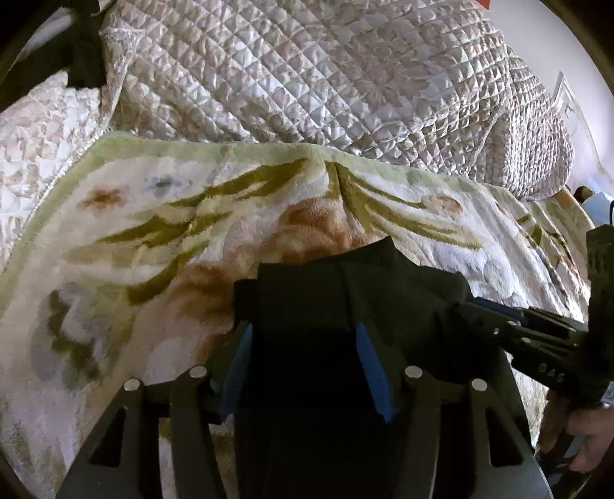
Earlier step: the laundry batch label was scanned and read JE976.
<question>between the quilted cream bedspread at x=307, y=77 and the floral fleece blanket at x=153, y=230 which is further from camera</question>
<answer>quilted cream bedspread</answer>
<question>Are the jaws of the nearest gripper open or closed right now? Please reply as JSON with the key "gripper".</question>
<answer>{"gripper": "open"}</answer>
<question>Depth check: which is nearer the camera, pixel x=122, y=372 or pixel x=194, y=384?</question>
<answer>pixel x=194, y=384</answer>
<question>distance camera pixel x=491, y=194
[inches] Leave out the unit.</question>
<answer>16.3</answer>
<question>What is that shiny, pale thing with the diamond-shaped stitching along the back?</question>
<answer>It is a quilted fabric cover.</answer>
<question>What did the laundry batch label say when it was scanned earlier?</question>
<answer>JE976</answer>
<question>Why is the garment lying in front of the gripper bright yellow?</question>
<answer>It's black, not yellow.</answer>
